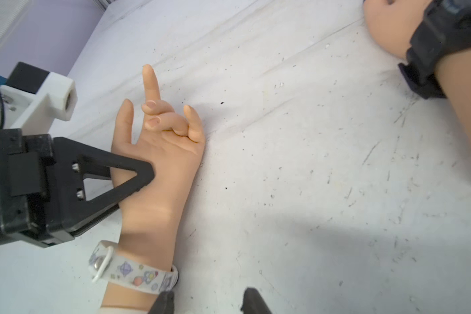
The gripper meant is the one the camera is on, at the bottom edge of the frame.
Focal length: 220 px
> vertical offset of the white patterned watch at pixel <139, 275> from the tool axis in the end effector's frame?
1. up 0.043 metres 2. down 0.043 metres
2.
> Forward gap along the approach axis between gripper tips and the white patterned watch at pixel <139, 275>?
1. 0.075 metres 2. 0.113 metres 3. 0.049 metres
3.
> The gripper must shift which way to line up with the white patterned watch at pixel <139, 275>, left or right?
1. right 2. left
2.
